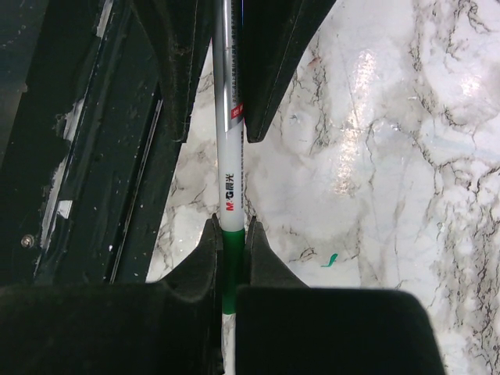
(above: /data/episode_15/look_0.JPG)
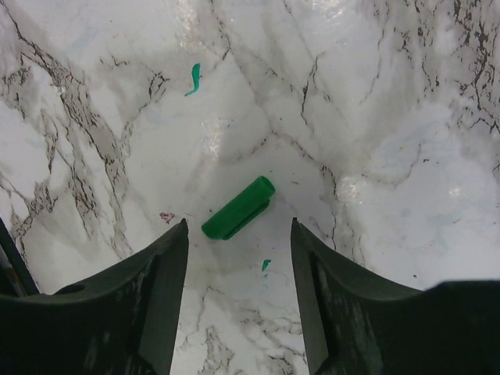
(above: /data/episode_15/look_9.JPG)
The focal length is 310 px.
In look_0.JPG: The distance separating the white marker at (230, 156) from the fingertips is 0.04m.
